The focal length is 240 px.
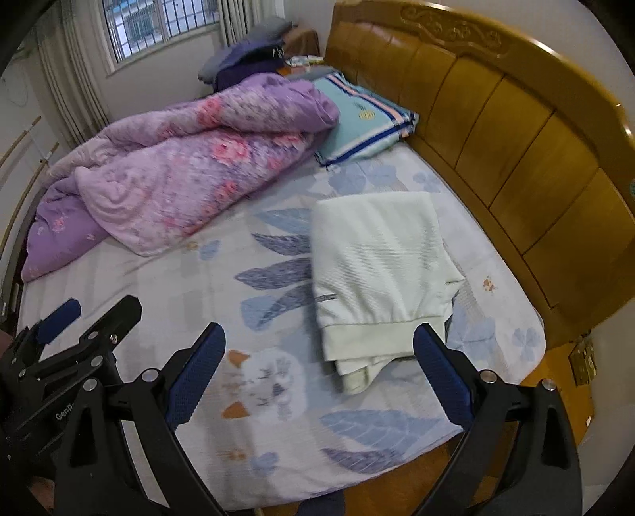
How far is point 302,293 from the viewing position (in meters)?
0.568

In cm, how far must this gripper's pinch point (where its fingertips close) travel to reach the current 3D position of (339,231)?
33.6

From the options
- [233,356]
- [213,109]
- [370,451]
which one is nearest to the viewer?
[370,451]

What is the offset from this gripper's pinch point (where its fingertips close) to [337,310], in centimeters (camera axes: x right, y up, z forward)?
(3.6, -5.3, 29.9)

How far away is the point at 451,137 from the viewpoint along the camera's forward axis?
618 mm

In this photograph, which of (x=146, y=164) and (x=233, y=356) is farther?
(x=146, y=164)

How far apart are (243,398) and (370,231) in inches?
17.04

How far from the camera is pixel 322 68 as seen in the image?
40.96 inches

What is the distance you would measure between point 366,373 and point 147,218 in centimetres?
74.2

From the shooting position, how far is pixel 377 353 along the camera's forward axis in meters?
0.404

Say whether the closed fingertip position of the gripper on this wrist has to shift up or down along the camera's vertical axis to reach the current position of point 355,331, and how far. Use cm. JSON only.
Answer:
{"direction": "down", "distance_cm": 9.0}

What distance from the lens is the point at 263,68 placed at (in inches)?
55.91

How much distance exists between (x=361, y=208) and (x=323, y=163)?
39.8 cm

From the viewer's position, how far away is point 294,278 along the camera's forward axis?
1.932 feet

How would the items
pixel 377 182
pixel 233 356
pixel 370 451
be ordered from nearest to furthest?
pixel 370 451 < pixel 233 356 < pixel 377 182

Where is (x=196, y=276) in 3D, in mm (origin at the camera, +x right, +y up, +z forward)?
(-321, -43, 599)

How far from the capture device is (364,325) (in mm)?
422

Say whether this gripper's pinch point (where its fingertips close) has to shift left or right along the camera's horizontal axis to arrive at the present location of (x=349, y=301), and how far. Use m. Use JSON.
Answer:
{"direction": "right", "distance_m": 0.056}

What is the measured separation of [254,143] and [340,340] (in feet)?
1.891

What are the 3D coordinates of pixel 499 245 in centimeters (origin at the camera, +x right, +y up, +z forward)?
(53.4, 4.2, 57.1)

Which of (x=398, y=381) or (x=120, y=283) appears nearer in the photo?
(x=398, y=381)

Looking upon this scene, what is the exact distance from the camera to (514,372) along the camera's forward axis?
0.415m

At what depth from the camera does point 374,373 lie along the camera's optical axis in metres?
0.407

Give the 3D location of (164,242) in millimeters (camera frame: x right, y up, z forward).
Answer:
(-449, 51, 624)

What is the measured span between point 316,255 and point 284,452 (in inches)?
16.42

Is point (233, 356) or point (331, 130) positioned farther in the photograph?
point (331, 130)

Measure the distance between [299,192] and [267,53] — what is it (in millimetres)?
1537
